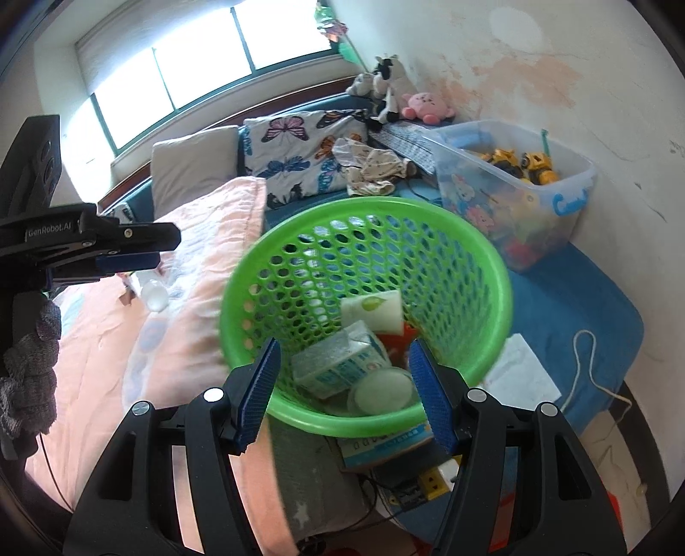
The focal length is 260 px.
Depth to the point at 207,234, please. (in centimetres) 40.3 centimetres
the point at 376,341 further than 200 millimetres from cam yes
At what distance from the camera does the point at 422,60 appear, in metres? 0.826 metres
